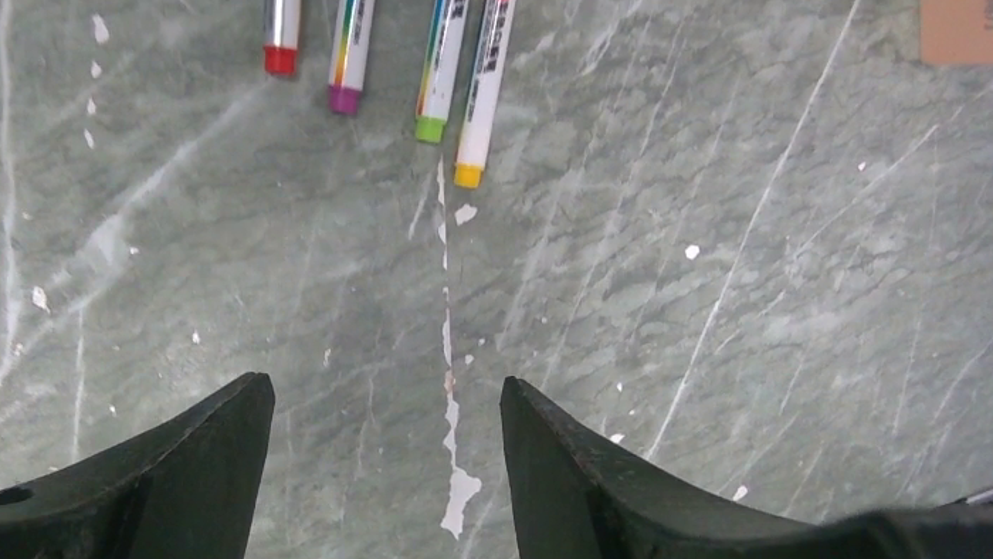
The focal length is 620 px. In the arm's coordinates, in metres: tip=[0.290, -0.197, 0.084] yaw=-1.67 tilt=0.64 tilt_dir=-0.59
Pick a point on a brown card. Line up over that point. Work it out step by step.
Brown card: pixel (968, 13)
Spot straight below the gripper: (322, 294)
Error right in the picture: about 0.265 m
Error up in the picture: about 0.103 m
Picture right, in the arm's axes = (cos(yaw), sin(yaw)) = (cos(-1.67), sin(-1.67)) = (-0.099, -0.995)
Picture up, in the arm's axes = (-sin(yaw), cos(yaw)) = (0.995, -0.099)
Move = error right * picture right + error up * picture up = 0.265 * (-0.099, -0.995) + 0.103 * (0.995, -0.099) = (0.076, -0.274) m
Target = tip + move = (0.290, -0.197) + (0.076, -0.274) = (0.366, -0.471) m
Length of the move = sqrt(0.076^2 + (-0.274)^2) = 0.284 m
Lined up to begin with (within 0.02 m)? 0.284 >= 0.02, so no
